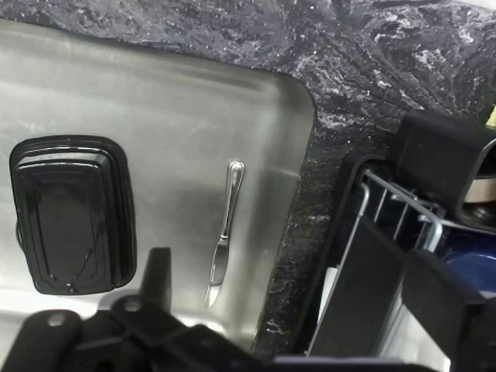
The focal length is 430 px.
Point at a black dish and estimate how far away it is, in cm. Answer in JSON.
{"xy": [70, 216], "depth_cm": 55.2}
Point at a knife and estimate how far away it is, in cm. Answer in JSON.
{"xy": [224, 238], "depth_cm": 60.6}
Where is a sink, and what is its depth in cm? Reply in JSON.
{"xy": [176, 110], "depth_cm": 53.0}
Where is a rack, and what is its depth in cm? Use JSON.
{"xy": [409, 200], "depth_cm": 29.5}
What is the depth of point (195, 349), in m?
0.090
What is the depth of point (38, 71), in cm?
50.5
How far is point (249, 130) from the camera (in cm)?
54.1
